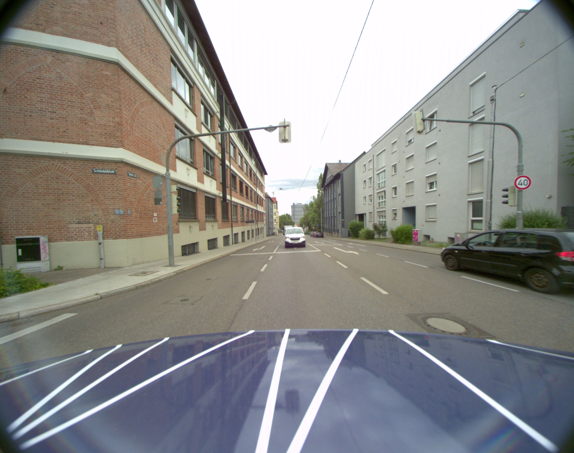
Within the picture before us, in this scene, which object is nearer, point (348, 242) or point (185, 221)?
point (185, 221)

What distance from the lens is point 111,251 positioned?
768cm

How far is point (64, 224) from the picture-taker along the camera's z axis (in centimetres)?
717

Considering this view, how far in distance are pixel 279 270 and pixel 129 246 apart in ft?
19.9

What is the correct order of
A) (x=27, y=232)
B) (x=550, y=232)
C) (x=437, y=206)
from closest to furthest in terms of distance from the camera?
(x=27, y=232), (x=550, y=232), (x=437, y=206)

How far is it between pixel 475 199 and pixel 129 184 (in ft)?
66.9

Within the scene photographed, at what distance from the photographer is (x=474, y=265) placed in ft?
20.2

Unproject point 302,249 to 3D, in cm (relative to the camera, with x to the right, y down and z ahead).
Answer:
(114, 169, 1650)

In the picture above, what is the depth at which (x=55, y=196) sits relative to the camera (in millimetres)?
7056

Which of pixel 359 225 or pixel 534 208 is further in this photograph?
pixel 359 225

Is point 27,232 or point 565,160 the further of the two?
point 565,160

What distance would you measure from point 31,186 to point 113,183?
2.26m

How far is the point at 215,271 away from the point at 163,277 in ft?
6.16

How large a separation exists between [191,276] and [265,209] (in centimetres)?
5015

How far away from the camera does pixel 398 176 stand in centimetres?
2377

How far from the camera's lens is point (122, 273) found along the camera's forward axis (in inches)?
298

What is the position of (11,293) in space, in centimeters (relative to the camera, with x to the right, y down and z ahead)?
(-641, 149, 468)

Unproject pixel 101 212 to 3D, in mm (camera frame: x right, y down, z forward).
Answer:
(-6990, -612, 7544)

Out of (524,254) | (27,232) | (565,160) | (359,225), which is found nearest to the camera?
(524,254)

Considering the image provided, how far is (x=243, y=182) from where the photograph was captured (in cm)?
2957

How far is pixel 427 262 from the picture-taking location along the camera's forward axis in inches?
384

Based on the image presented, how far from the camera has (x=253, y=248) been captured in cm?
1990

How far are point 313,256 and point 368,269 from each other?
14.1ft
